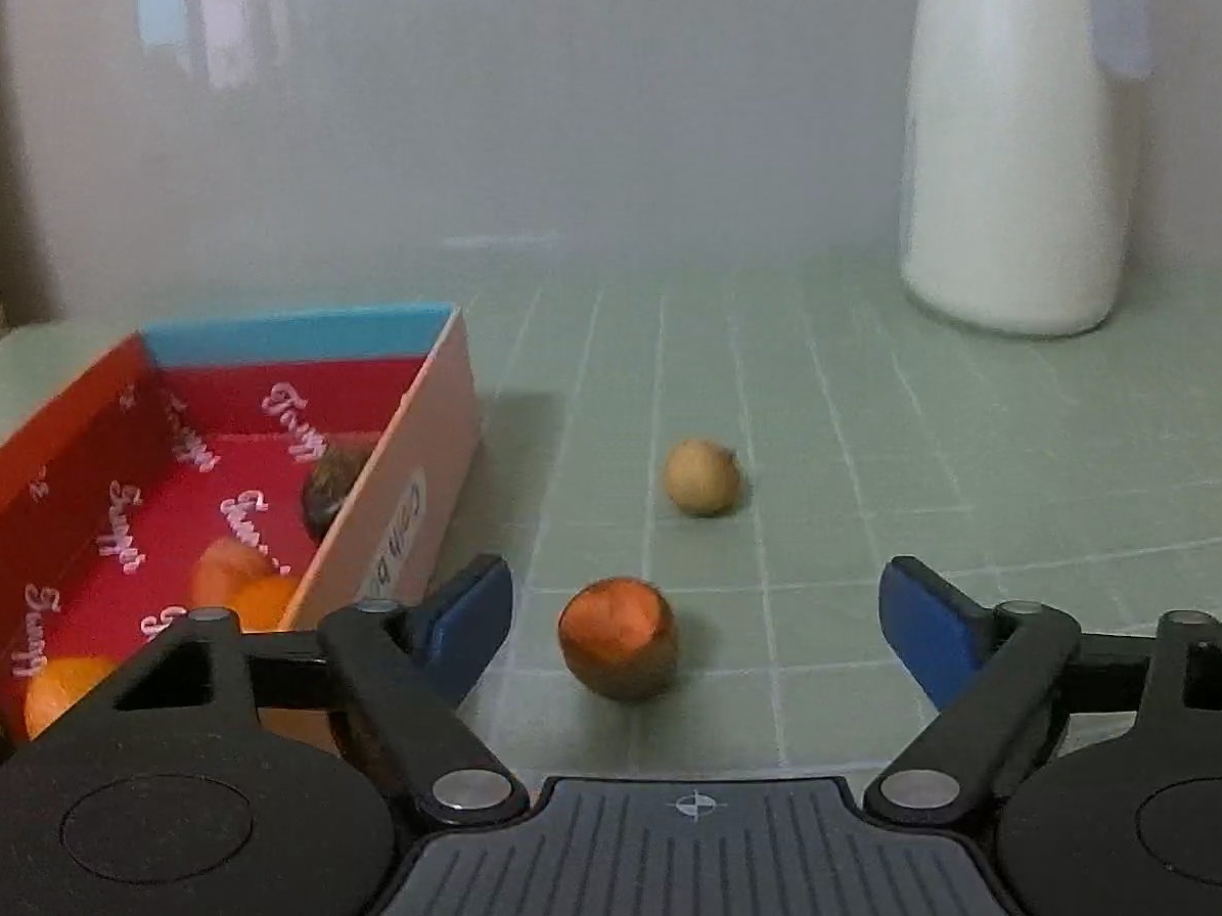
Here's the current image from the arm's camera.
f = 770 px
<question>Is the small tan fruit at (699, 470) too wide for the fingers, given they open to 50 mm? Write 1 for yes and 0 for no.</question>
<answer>0</answer>
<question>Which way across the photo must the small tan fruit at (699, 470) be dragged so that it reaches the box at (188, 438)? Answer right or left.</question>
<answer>left</answer>
